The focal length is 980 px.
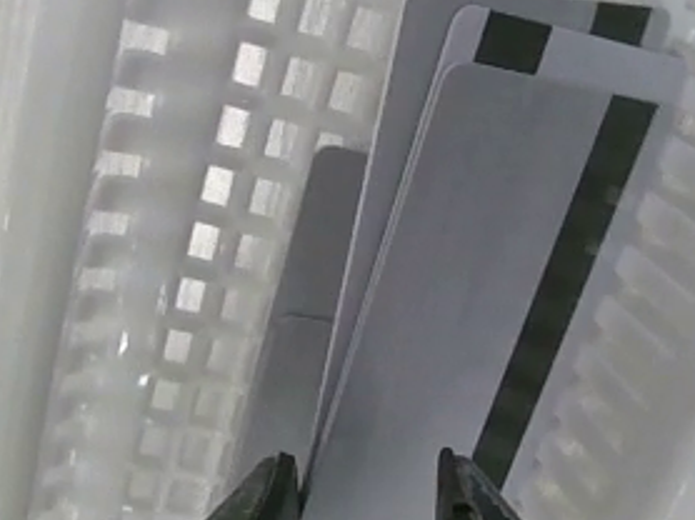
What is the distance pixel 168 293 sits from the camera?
0.620 ft

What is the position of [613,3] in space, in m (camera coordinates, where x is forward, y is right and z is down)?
(0.157, 0.042, -0.041)

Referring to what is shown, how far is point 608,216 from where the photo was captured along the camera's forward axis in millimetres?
162

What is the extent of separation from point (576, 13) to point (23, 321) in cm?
13.6

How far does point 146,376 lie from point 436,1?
94mm

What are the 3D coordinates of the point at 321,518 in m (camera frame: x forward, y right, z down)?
(0.175, -0.005, 0.047)

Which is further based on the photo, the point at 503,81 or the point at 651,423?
the point at 651,423

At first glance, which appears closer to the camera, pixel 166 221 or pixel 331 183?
pixel 331 183

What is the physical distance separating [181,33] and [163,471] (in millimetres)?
86

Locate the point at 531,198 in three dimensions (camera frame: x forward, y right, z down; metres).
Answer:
(0.157, 0.029, -0.010)

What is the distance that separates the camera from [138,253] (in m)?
0.187

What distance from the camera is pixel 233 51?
17.6 cm

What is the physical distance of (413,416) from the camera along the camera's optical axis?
0.557 ft

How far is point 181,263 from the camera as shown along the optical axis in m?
0.188

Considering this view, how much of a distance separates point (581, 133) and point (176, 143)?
73 millimetres

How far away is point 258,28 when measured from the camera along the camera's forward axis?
6.88 inches

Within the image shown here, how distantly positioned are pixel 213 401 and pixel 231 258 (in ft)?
0.097

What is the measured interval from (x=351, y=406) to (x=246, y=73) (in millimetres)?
61

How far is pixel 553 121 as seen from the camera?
0.503 feet

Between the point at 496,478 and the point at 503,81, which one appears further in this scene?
the point at 496,478

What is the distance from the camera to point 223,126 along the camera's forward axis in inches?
7.09
